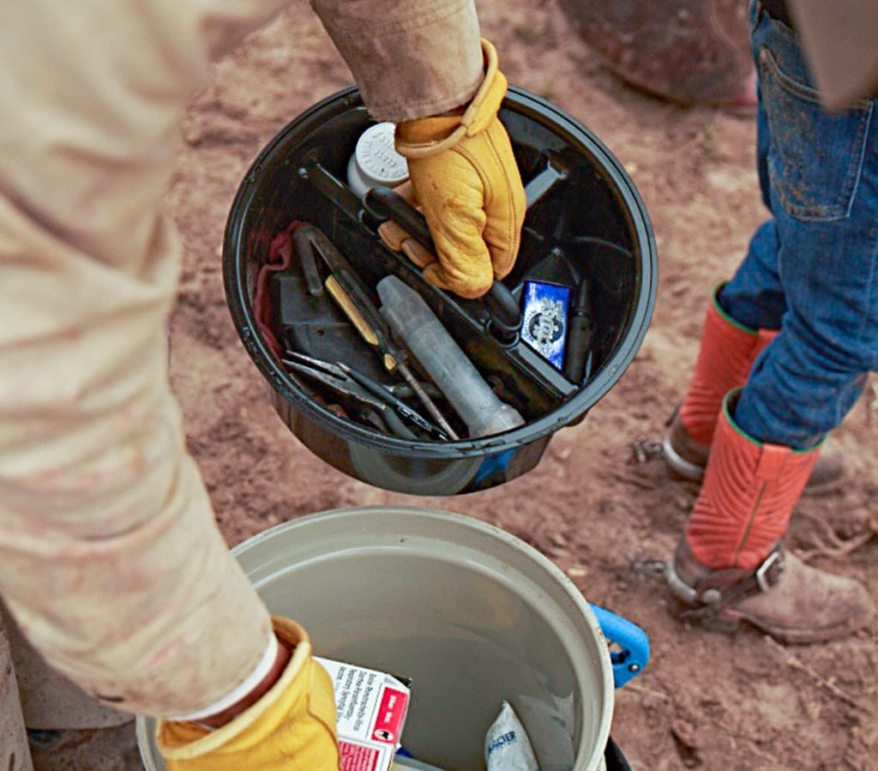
From this photo, how wide is the black plastic bucket caddy at <550, 251>?
Looks like 11.7 in.
